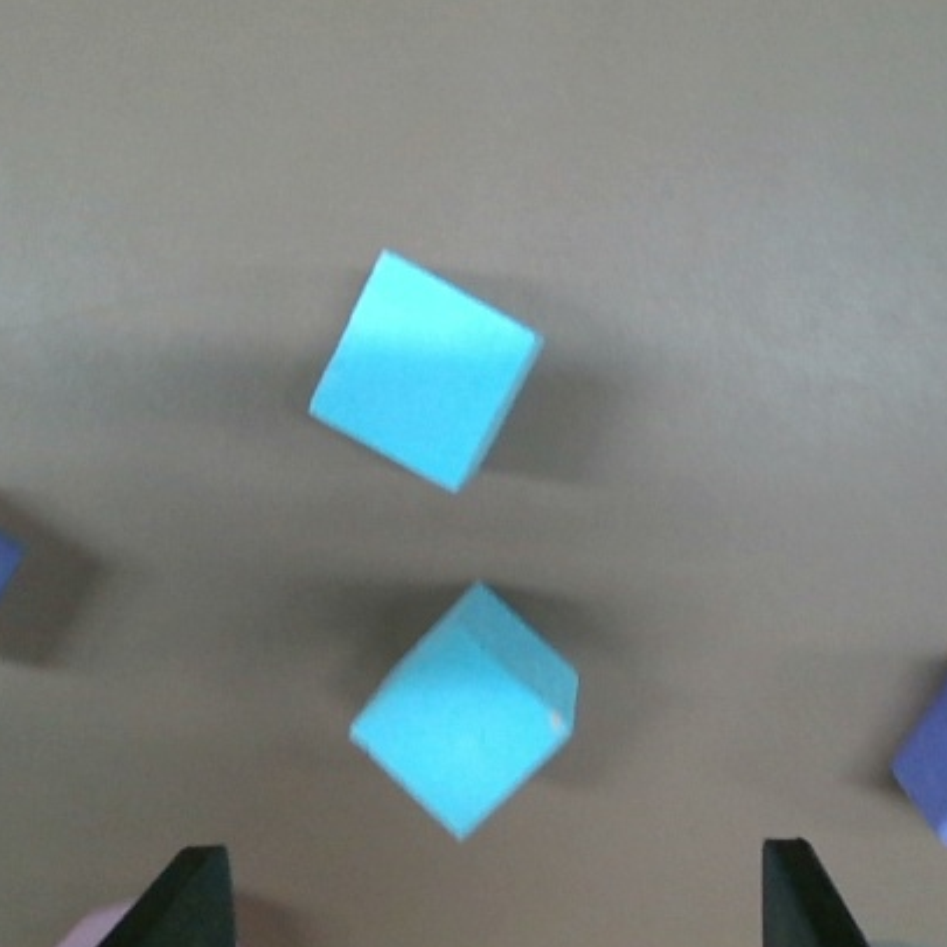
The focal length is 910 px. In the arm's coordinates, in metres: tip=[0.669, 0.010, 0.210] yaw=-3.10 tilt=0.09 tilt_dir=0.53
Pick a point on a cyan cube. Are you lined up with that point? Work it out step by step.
Cyan cube: pixel (472, 707)
Where the gripper would land: (570, 583)
Error right in the picture ≈ -0.032 m
Error up in the picture ≈ -0.033 m
Picture right, in the arm's axes = (cos(yaw), sin(yaw)) = (cos(-3.10), sin(-3.10)) = (-0.999, -0.042)
Picture up, in the arm's axes = (-sin(yaw), cos(yaw)) = (0.042, -0.999)
Move = error right × picture right + error up × picture up = -0.032 × (-0.999, -0.042) + (-0.033) × (0.042, -0.999) = (0.031, 0.034) m
New position = tip + move = (0.669, 0.010) + (0.031, 0.034) = (0.700, 0.044) m
Distance to move = √(0.031² + 0.034²) = 0.046 m
Lined up (within 0.02 m)? 0.046 ≥ 0.02, so no
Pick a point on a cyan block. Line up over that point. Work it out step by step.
Cyan block: pixel (425, 374)
Where the gripper would land: (570, 583)
Error right in the picture ≈ -0.044 m
Error up in the picture ≈ 0.087 m
Picture right, in the arm's axes = (cos(yaw), sin(yaw)) = (cos(-3.10), sin(-3.10)) = (-0.999, -0.042)
Picture up, in the arm's axes = (-sin(yaw), cos(yaw)) = (0.042, -0.999)
Move = error right × picture right + error up × picture up = -0.044 × (-0.999, -0.042) + 0.087 × (0.042, -0.999) = (0.048, -0.085) m
New position = tip + move = (0.669, 0.010) + (0.048, -0.085) = (0.717, -0.075) m
Distance to move = √(0.048² + (-0.085)²) = 0.098 m
Lined up to begin with (within 0.02 m)? 0.098 ≥ 0.02, so no
